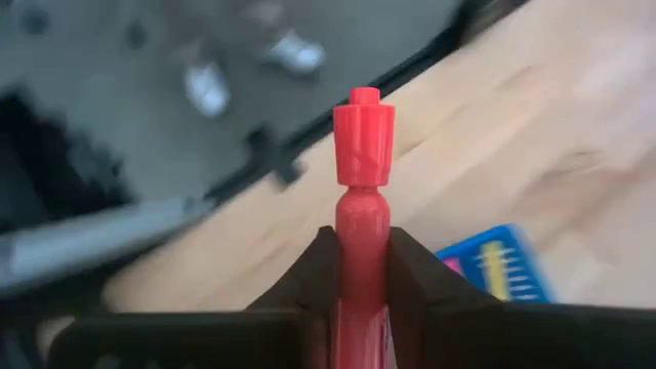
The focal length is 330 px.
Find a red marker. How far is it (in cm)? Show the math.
Pixel: (363, 118)
Opposite edges: (336, 227), (389, 228)
Span in pixels = sqrt((389 - 336)^2 + (228 - 227)^2) = 53 px
Actual span ≈ 1.5 cm
Distance from the camera = focal length * actual span / span in pixels = 330 * 1.5 / 53 = 9.3 cm
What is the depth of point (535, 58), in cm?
34.2
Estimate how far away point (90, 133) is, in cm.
29.6
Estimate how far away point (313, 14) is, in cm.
33.8
